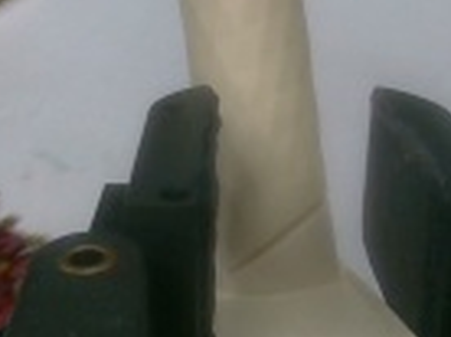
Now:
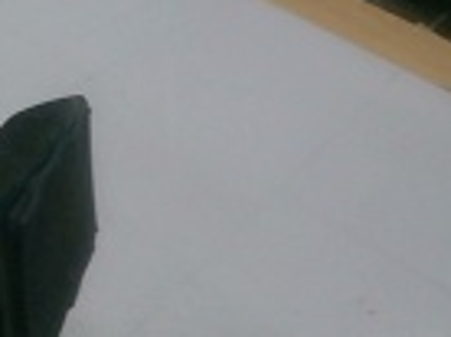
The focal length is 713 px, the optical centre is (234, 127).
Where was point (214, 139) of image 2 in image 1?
[376, 15]
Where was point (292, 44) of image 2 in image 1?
out of view
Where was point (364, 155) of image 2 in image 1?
out of view
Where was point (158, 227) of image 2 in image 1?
[348, 109]
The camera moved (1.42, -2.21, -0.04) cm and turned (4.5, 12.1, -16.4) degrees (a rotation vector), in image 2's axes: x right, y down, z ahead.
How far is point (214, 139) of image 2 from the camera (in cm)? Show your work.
In image 1: (376, 15)
Lens distortion: small
Without the rotation = (376, 15) rotated by (-4.5, -12.1, 16.4) degrees = (242, 95)
Shift in y = 95 - 139 = -44 px
Pixels from centre = 95 - 127 = -32 px
Depth = (focal length * move down - pixels from centre * move ahead) / shift = (713 * (-2.21) - (-32) * (-0.04)) / (-44) = (-1575.73 - 1.28) / (-44) = -1577.01 / (-44) = 35.8 cm
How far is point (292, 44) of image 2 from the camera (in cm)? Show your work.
In image 1: out of view, so can't triangulate
Depth ~ 44.6 cm
